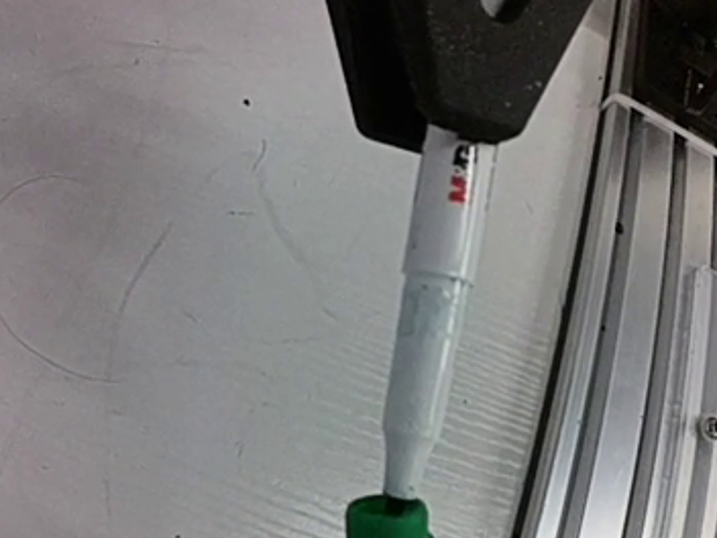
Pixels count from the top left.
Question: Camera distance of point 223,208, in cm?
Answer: 27.6 cm

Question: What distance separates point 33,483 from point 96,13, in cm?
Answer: 21.5 cm

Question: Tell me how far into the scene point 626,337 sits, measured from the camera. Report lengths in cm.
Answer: 28.9 cm

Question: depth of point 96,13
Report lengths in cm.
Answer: 30.3 cm

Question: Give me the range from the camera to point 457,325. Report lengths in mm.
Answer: 88 mm

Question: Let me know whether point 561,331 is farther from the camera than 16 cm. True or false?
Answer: True

